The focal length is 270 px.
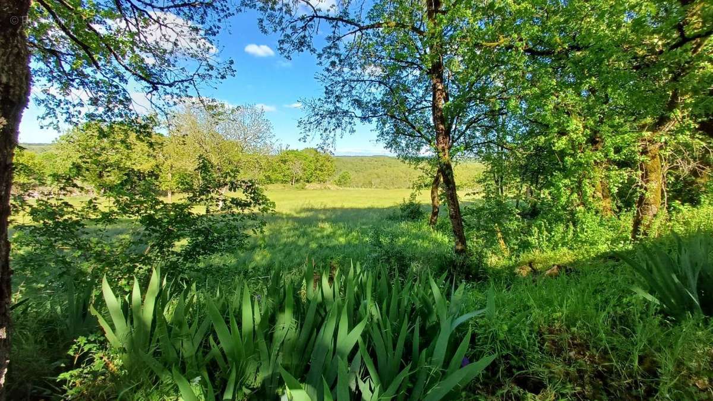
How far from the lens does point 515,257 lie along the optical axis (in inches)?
253

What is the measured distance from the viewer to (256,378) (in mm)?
1363

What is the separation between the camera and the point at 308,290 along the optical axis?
2057 mm

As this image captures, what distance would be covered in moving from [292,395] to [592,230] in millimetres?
7546

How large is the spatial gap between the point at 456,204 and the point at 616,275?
252 centimetres

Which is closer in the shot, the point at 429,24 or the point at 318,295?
the point at 318,295

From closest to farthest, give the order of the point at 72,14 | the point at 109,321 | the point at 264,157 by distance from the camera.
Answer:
1. the point at 109,321
2. the point at 72,14
3. the point at 264,157

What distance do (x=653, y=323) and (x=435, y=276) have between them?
327 cm

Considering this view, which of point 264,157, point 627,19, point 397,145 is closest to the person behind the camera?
point 627,19

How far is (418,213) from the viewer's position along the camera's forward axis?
50.9 feet

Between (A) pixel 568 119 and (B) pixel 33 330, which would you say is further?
(A) pixel 568 119

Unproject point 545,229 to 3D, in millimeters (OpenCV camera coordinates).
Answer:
(4926, 745, 7102)

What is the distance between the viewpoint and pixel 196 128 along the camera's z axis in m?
22.9

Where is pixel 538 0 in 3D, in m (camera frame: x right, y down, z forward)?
(2.73, -3.01, 4.08)

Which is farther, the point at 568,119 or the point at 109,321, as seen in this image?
the point at 568,119

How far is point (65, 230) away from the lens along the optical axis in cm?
335

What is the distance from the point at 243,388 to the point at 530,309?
2.36 meters

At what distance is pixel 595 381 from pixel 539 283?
1.79 metres

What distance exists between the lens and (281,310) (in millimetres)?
1826

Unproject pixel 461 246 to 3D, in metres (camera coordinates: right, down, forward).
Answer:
(2.16, 0.95, 5.59)

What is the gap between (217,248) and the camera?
4488mm

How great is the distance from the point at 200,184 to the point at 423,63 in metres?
4.35

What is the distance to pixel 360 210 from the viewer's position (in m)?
22.2
